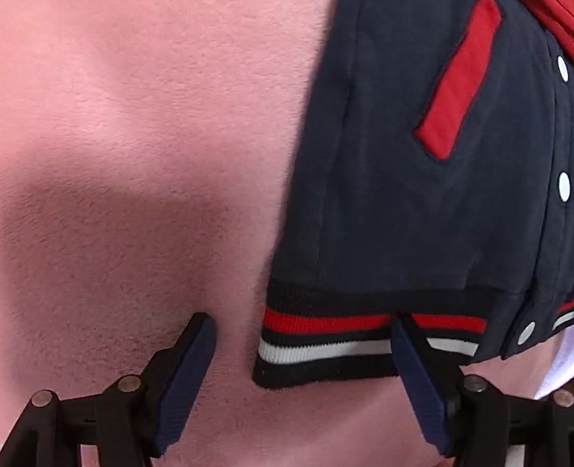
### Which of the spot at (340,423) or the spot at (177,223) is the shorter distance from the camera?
The spot at (177,223).

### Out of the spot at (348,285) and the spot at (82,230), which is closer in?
The spot at (82,230).

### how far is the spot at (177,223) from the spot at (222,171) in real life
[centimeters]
Roughly 2.3 centimeters.

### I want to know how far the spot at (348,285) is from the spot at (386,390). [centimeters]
Roughly 7.4 centimeters.

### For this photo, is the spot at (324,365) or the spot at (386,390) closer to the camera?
The spot at (324,365).

